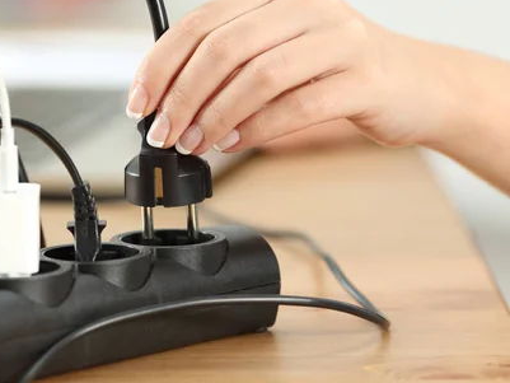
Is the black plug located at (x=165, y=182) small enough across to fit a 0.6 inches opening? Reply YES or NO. NO
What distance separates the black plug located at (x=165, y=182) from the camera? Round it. 32 inches
